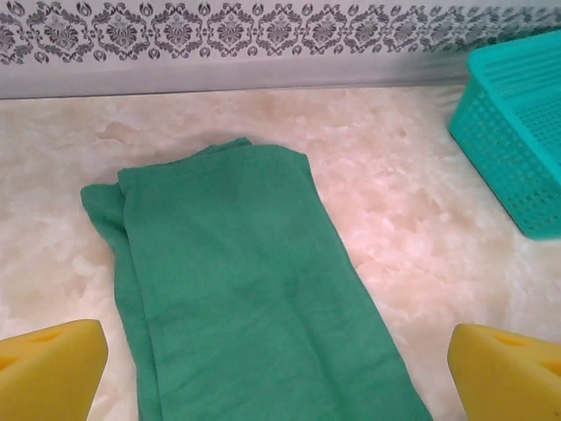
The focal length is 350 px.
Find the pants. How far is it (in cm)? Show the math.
Position in the image: (237, 263)
Opposite edges: (126, 334), (357, 274)
Apparent span = sqrt((357 - 126)^2 + (334 - 274)^2) = 239 px
Actual span: about 22.7 cm
Distance = focal length * actual span / apparent span = 350 * 22.7 / 239 = 33.2 cm
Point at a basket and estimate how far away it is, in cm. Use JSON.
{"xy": [517, 123], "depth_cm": 37.1}
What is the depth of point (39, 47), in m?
0.363
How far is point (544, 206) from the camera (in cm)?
38.3
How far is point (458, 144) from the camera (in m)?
0.483
